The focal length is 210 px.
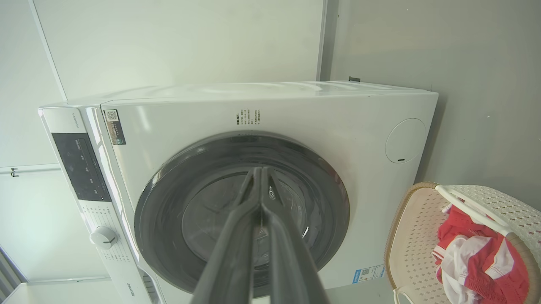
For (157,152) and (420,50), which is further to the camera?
(420,50)

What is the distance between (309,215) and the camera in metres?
0.505

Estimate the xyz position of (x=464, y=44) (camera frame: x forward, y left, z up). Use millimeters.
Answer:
(393, -388, 249)

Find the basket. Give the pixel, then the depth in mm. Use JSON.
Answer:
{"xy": [416, 244], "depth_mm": 471}

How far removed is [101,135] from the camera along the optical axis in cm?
37.2

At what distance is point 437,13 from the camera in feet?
1.462

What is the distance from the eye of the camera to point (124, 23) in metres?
0.765

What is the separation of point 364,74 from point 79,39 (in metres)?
1.109

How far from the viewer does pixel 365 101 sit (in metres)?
0.414

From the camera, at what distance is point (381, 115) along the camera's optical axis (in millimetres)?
430

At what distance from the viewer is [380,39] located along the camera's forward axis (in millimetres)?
646

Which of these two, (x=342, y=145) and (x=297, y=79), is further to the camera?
(x=297, y=79)

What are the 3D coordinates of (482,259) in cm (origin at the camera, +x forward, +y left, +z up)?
(33.9, -36.6, -15.9)

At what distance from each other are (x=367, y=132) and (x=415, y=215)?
0.673ft

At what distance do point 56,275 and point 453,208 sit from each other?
1950 millimetres

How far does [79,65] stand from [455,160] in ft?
4.291

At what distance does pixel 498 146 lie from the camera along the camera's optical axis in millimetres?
352

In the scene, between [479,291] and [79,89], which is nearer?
[479,291]
